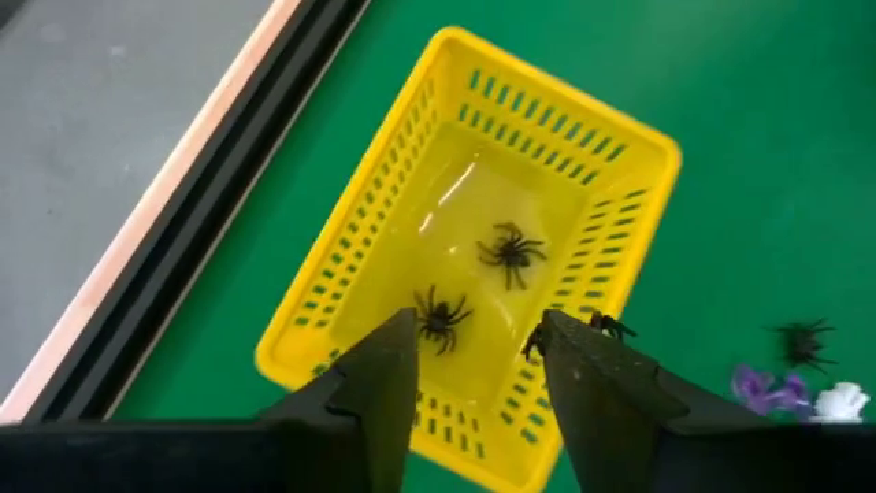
**Question:** When the small black spider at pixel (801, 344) is moved to the yellow basket at pixel (500, 148), does it go right or left in the photo?
**Answer:** Left

**Question:** Up or down: where is the yellow basket at pixel (500, 148) in the image relative to the small black spider?
**Answer:** Up

